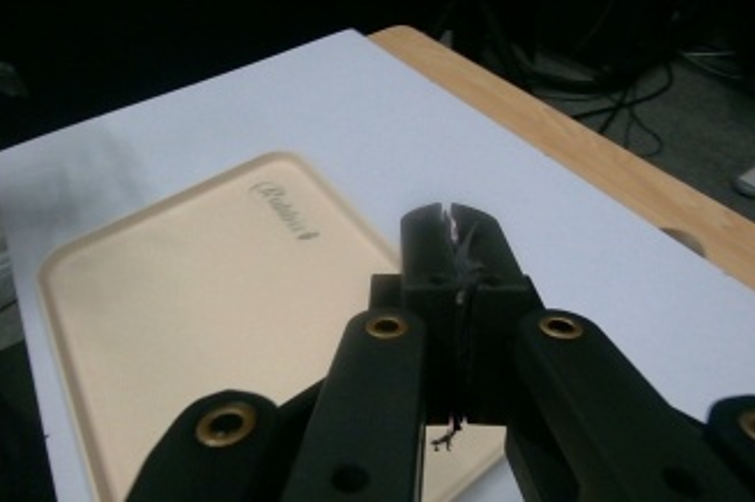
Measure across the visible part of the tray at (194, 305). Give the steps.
True size ≈ 26.5 cm
Opposite edges: (66, 388), (355, 215)
Size in the image = sqrt((355 - 66)^2 + (388 - 215)^2) = 337 px
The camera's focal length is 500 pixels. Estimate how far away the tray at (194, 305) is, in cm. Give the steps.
Depth = focal length * true size / size in the image = 500 * 26.5 / 337 = 39.3 cm
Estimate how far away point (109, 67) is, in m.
0.992
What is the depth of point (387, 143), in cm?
55.9
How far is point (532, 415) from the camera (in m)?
0.073
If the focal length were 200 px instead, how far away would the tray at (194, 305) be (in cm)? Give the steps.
Depth = focal length * true size / size in the image = 200 * 26.5 / 337 = 15.7 cm
